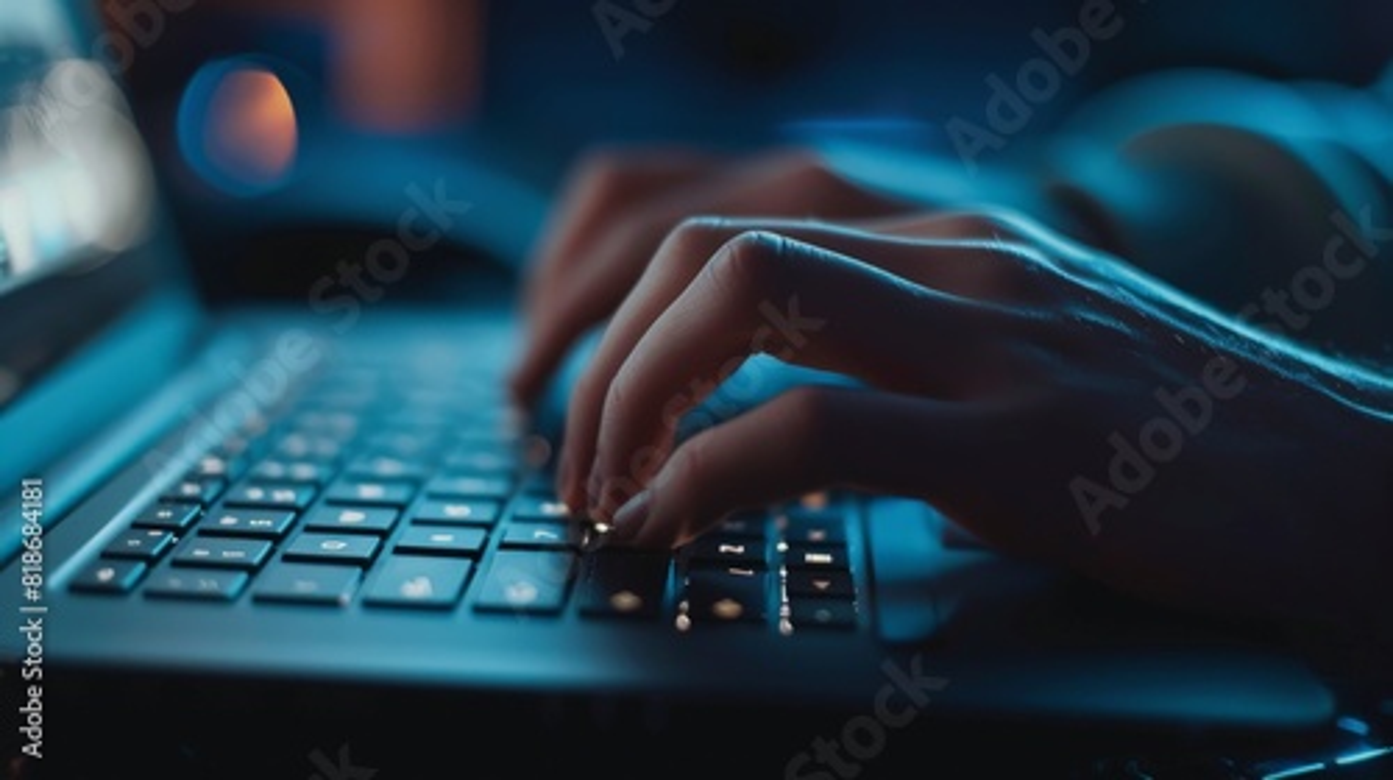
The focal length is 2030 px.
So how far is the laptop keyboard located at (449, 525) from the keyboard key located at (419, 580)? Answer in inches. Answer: 1.1
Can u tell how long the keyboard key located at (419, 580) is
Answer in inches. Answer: 0.7
